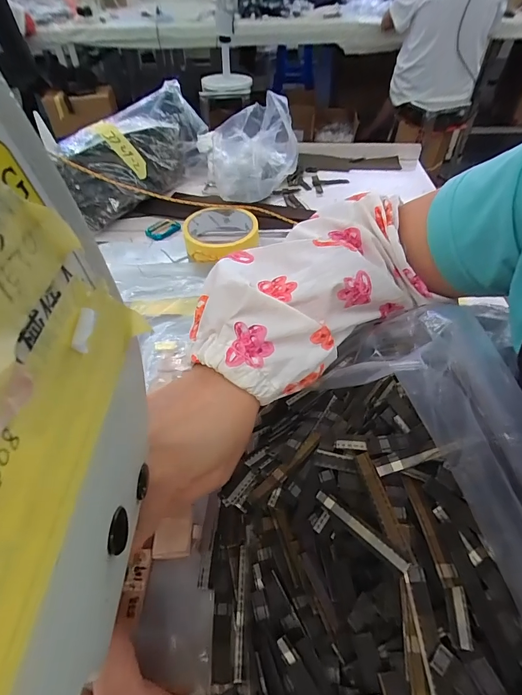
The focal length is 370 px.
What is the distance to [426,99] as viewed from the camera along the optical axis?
2.130 meters

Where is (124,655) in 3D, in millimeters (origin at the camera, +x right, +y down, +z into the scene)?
(-62, 141, 168)

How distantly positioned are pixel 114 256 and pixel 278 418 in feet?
0.998

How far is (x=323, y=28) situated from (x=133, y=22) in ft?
3.636

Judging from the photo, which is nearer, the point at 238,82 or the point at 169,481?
the point at 169,481

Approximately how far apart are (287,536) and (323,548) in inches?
0.82

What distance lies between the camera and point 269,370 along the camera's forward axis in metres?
0.210

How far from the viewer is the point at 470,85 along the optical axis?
7.215 ft

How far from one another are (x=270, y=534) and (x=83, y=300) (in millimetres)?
184

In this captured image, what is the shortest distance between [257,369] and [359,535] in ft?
0.331

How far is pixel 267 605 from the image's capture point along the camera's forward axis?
0.631 ft

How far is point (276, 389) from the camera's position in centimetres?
21.5

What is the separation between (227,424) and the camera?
206 millimetres

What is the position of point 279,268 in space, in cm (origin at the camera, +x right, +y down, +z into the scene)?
(1.3, -5.3, 24.7)

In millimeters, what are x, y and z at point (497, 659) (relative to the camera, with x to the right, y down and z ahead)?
(101, 133, 156)

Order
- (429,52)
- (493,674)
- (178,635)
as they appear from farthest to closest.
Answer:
(429,52)
(178,635)
(493,674)

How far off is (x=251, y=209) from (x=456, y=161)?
252.7cm

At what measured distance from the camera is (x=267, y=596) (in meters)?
0.194

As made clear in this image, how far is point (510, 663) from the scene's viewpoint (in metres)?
0.156

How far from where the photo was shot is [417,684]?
0.509 ft

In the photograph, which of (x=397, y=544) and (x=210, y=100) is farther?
(x=210, y=100)

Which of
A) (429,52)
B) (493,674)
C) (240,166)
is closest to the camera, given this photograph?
(493,674)

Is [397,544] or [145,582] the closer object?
[397,544]
